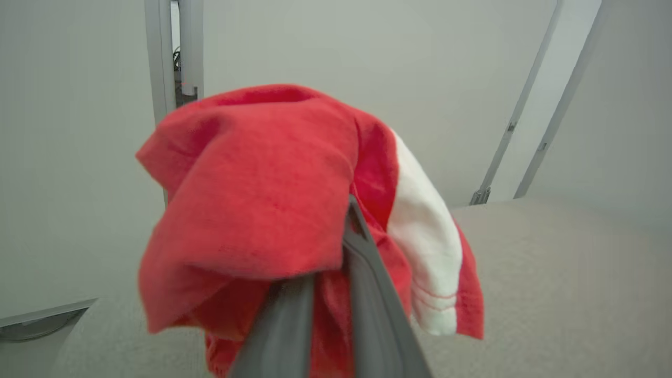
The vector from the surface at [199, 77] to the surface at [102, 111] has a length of 15.3 cm.
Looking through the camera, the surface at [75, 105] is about 36.3 cm away.
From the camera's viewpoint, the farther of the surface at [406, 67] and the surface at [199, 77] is the surface at [406, 67].
